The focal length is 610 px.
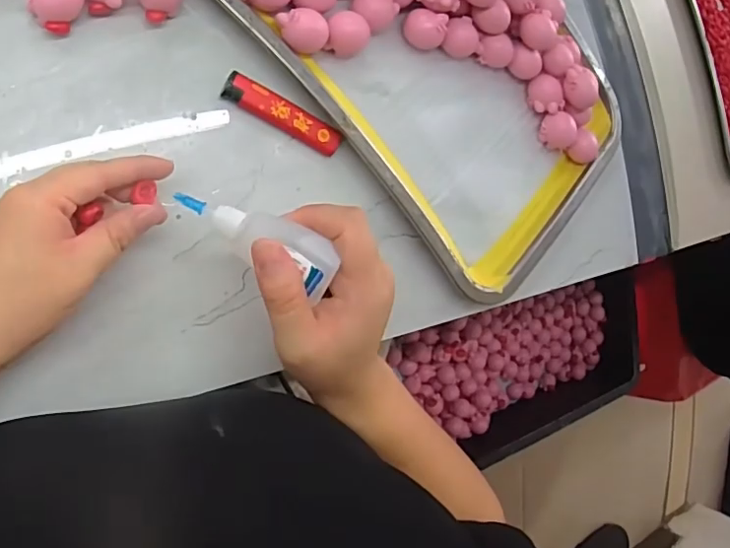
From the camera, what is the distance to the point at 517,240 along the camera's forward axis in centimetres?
46.4

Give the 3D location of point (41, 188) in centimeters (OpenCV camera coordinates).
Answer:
(-14.7, -4.5, 25.3)

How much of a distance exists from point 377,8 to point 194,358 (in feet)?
0.862

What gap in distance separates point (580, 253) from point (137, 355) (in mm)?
388

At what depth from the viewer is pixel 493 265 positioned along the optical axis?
17.89 inches

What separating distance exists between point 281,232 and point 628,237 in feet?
1.327

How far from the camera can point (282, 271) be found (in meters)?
0.285

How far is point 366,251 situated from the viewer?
11.59 inches

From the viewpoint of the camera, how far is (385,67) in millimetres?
412

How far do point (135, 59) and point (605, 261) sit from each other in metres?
0.428

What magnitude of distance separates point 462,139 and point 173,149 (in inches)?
8.30

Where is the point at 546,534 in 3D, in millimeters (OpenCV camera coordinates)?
(654, 789, 1812)

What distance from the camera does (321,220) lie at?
0.295 m

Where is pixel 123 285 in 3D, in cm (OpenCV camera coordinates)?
(-14.0, 0.5, 33.4)

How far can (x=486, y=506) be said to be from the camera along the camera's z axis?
41.5 centimetres

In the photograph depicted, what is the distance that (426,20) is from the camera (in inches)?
15.93

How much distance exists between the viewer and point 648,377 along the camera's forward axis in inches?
48.06
